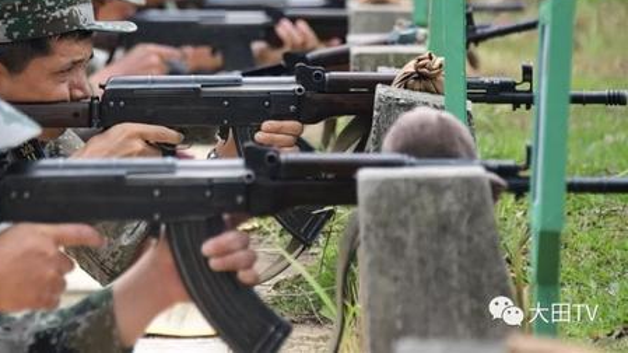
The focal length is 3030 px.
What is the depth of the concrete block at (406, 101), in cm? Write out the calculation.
Edge pixels: (372, 119), (474, 119)
True size: about 28.6 cm
Size in pixels = 474 - 372 = 102 px
Depth = focal length * true size / size in pixels = 3030 * 28.6 / 102 = 849.6 cm
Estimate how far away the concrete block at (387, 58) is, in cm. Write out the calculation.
Edge pixels: (350, 52), (427, 51)
True size: about 27.1 cm
Size in pixels = sqrt((427 - 350)^2 + (52 - 51)^2) = 77 px
Depth = focal length * true size / size in pixels = 3030 * 27.1 / 77 = 1066.4 cm
